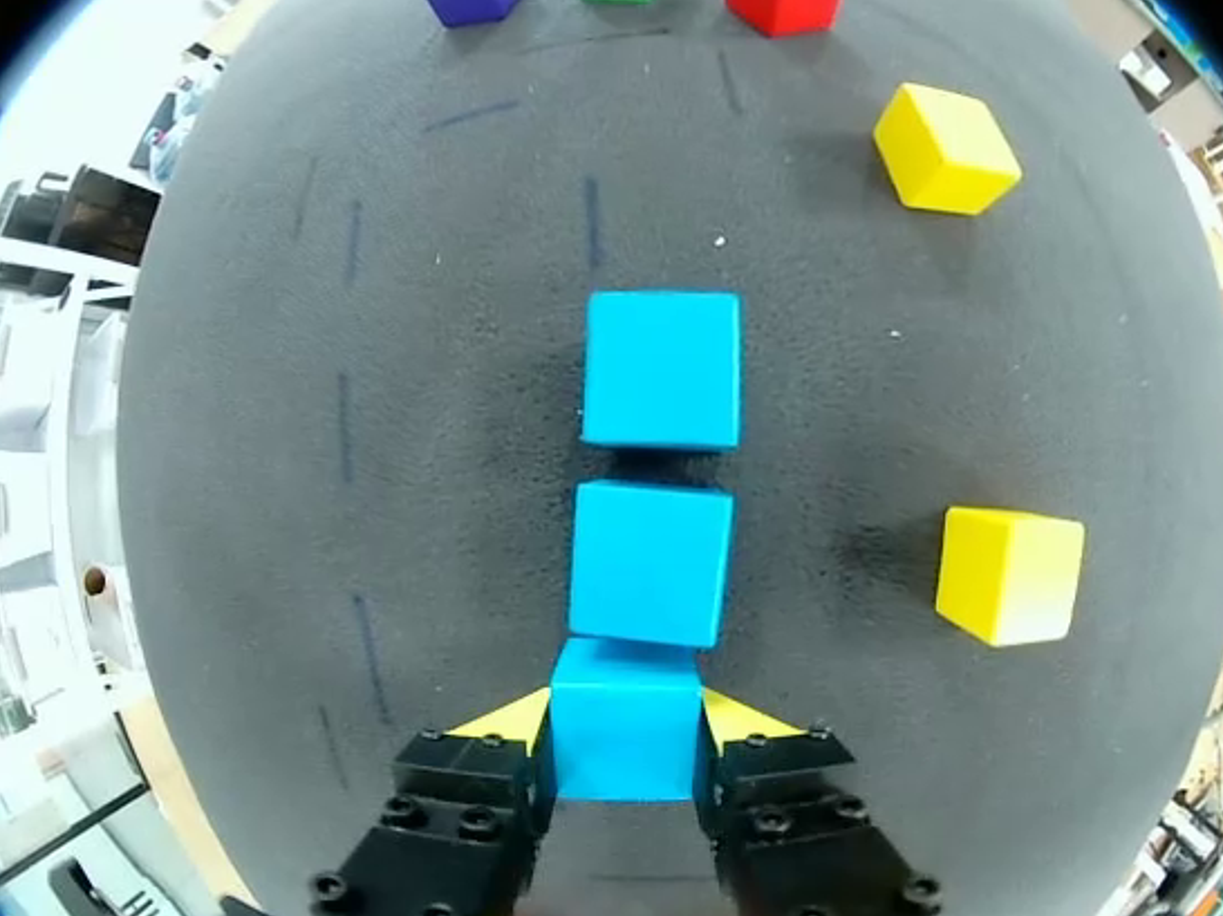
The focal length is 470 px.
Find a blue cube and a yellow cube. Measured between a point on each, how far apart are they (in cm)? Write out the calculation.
Blue cube: pixel (664, 350), depth ≈ 8.4 cm
Yellow cube: pixel (1009, 563), depth ≈ 7.8 cm
Difference in the image plane ≈ 8.8 cm
Depth difference = 8.4 − 7.8 = 0.6 cm
Total distance = √(difference in the image plane² + depth difference²) = √(8.8² + 0.6²) = 8.8 cm
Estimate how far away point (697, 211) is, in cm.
10.9
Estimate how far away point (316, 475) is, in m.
0.13
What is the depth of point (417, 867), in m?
0.05
